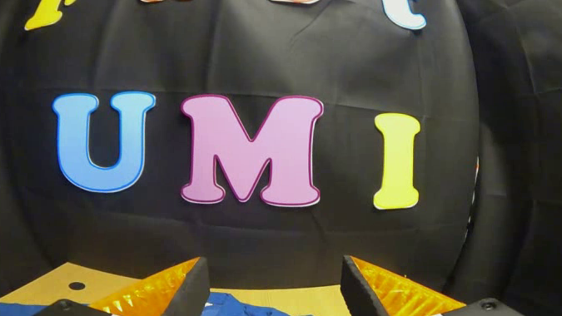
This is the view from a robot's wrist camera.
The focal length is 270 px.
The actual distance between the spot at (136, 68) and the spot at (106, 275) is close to 754 mm.
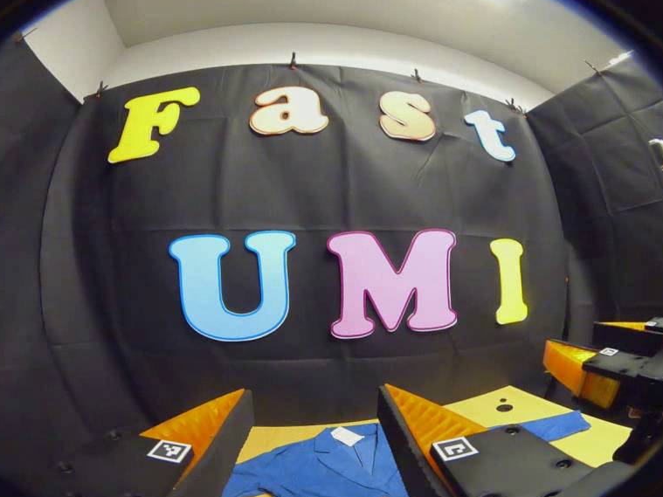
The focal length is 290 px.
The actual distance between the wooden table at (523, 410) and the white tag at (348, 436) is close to 566 mm.
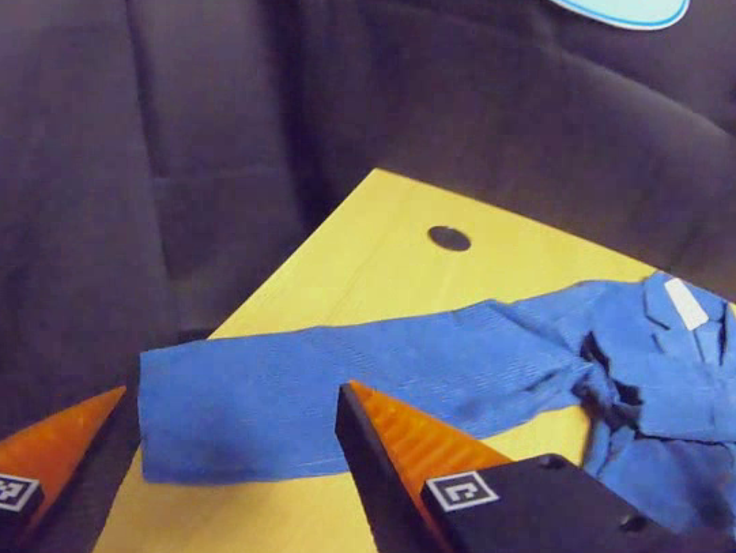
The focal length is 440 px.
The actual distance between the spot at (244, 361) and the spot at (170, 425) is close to 75 mm.
